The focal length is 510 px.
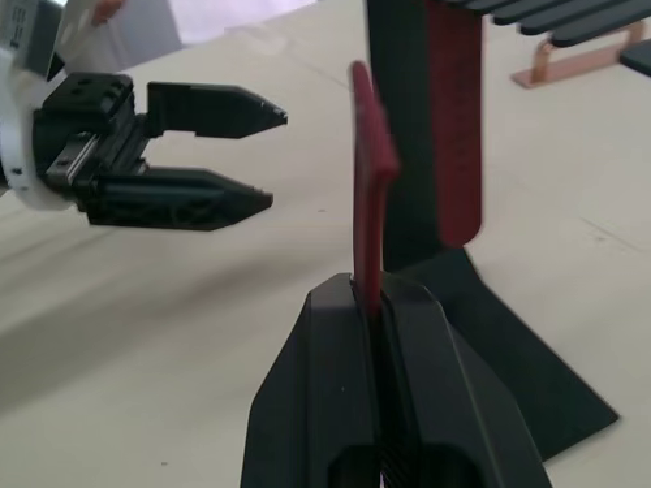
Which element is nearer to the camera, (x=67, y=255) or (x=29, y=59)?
(x=29, y=59)

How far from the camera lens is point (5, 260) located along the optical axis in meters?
0.365

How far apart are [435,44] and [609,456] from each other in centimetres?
17.2

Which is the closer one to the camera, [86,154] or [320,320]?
[320,320]

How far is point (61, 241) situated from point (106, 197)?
0.185 m

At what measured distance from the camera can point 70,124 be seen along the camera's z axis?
224mm

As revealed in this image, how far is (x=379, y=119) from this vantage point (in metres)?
0.068

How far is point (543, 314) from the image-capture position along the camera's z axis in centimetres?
26.4

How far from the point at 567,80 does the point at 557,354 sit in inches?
12.13

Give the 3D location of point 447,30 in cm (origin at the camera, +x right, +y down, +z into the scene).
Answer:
(3.9, -6.8, 16.2)

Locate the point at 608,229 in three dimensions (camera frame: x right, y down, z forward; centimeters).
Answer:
(16.6, -0.9, 30.4)

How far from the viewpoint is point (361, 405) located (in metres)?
0.062

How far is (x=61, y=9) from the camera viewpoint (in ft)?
0.588

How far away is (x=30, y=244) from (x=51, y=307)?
84mm

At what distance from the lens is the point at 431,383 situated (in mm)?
64

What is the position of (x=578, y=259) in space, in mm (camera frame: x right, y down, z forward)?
(141, 9, 289)

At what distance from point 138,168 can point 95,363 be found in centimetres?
11.4

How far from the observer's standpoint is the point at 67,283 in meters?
0.333

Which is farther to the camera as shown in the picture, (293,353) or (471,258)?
(471,258)

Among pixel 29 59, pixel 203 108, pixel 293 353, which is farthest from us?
pixel 203 108

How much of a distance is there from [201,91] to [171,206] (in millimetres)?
84

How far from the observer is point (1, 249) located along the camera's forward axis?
1.237ft

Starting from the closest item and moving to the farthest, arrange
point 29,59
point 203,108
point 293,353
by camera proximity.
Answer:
point 293,353
point 29,59
point 203,108
